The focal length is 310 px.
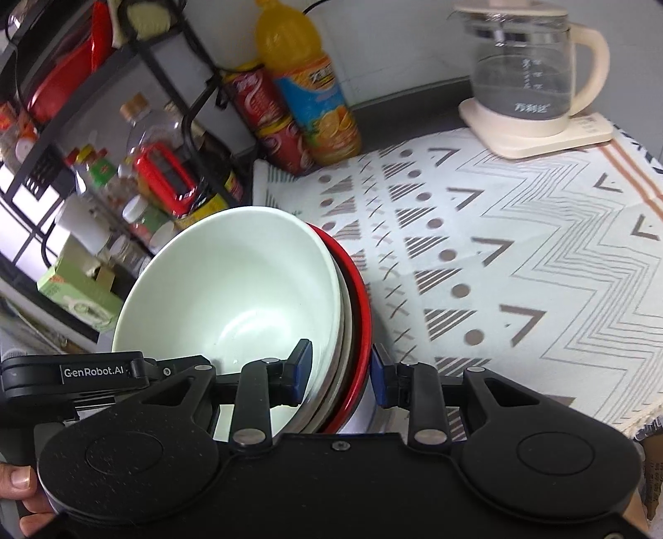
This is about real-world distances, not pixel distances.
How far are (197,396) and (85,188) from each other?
483 millimetres

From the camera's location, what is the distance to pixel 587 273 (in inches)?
8.59

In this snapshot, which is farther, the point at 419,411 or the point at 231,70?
the point at 231,70

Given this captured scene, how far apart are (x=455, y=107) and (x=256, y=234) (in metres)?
0.401

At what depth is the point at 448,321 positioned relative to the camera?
0.253 m

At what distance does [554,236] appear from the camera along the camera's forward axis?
0.821 ft

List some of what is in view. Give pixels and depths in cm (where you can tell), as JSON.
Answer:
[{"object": "patterned cloth", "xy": [517, 257], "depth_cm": 25.7}, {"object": "glass kettle", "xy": [526, 78]}, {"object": "orange juice bottle", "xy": [306, 86], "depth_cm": 32.5}, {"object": "green bowl", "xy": [232, 290], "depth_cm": 20.6}]

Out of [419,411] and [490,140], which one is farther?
[490,140]

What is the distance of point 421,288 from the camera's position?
278mm

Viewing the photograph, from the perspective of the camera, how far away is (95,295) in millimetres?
369

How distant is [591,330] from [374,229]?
24.7cm

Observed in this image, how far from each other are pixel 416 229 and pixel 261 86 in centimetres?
27.8

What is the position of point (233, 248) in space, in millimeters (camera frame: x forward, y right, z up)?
(193, -69, 19)

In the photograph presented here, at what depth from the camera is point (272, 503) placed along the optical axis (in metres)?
0.040

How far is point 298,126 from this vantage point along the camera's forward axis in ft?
1.273

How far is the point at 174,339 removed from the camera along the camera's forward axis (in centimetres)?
19.4

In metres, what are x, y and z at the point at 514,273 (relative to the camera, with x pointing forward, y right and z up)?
(0.251, 0.160, 0.003)

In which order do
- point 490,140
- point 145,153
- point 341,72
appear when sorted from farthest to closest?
1. point 341,72
2. point 490,140
3. point 145,153
